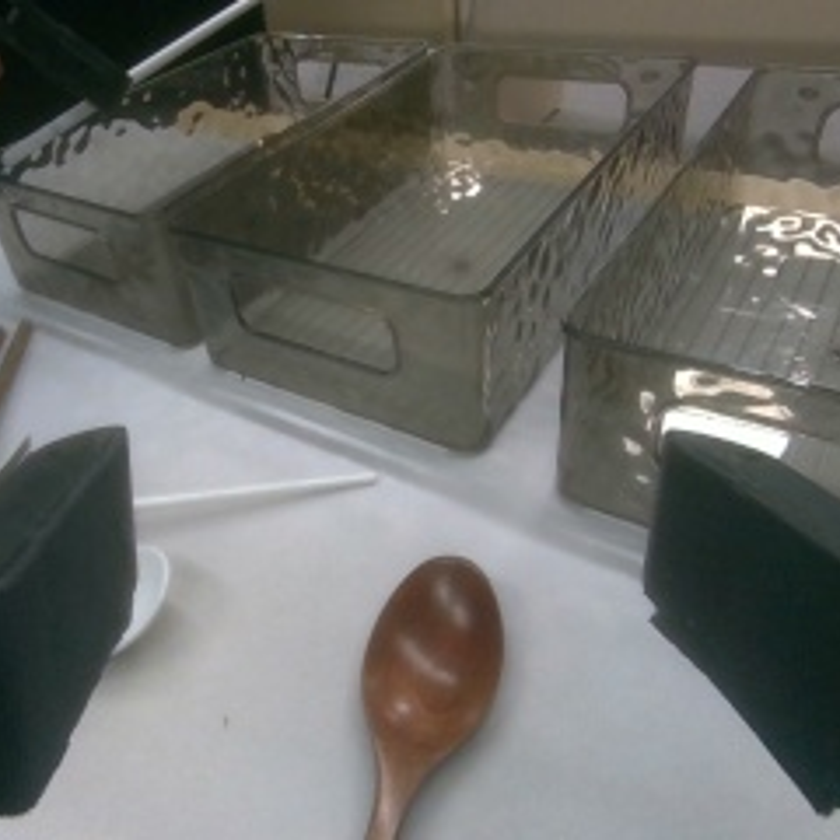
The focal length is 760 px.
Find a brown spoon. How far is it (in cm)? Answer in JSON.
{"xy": [432, 659], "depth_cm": 22.6}
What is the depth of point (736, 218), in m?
0.409
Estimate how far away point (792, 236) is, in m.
0.391
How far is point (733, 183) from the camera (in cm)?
39.6
